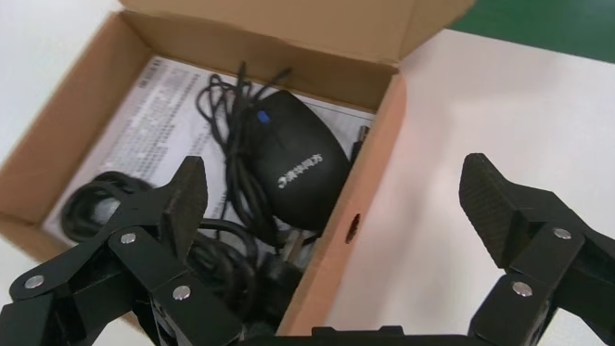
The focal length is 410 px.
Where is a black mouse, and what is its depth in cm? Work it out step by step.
Location: (299, 162)
Endpoints: (259, 182), (336, 139)
Span in the image = sqrt((336 - 259)^2 + (182 - 139)^2) = 88 px
Physical span ≈ 5.5 cm
Depth = focal length * physical span / span in the image = 410 * 5.5 / 88 = 25.6 cm
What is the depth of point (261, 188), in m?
0.254
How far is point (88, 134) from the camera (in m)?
0.337
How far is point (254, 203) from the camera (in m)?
0.248
